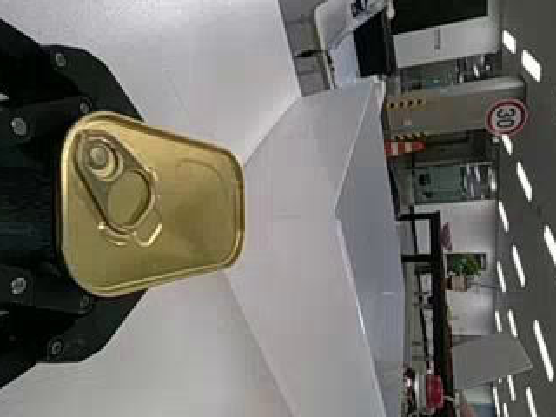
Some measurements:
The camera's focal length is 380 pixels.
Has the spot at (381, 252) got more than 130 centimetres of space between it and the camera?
No

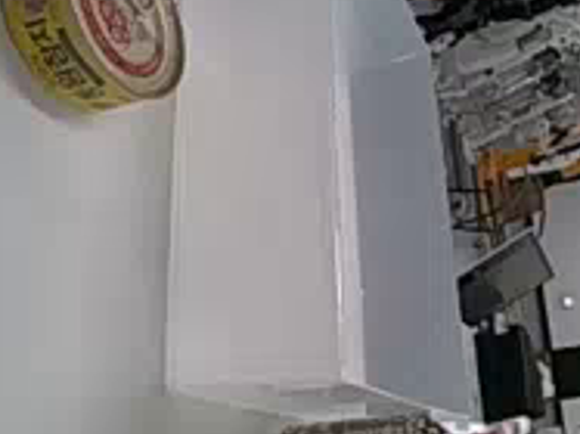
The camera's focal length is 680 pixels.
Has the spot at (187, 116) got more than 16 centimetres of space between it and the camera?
Yes

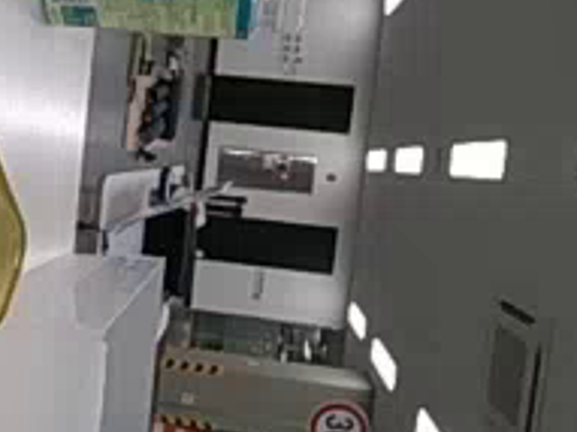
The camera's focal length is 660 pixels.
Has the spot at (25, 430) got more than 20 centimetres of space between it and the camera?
Yes

